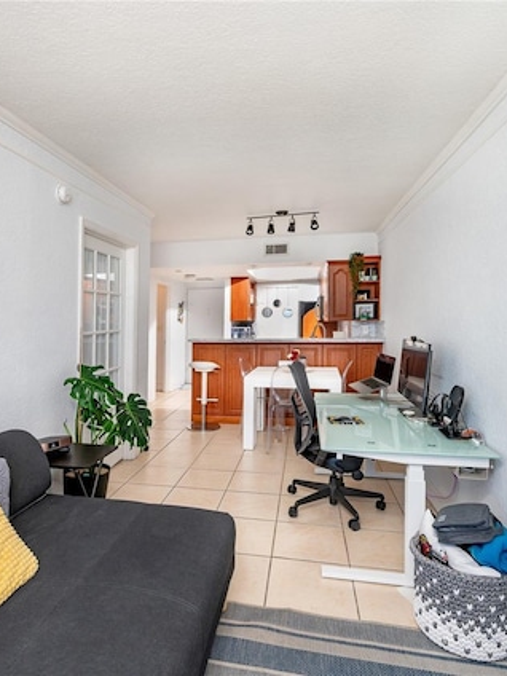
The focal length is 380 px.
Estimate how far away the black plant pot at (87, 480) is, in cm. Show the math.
Edge pixels: (62, 481), (109, 481)
Real span ≈ 30.0 cm
Apparent span = 109 - 62 = 47 px
Depth = focal length * real span / apparent span = 380 * 30.0 / 47 = 242.6 cm
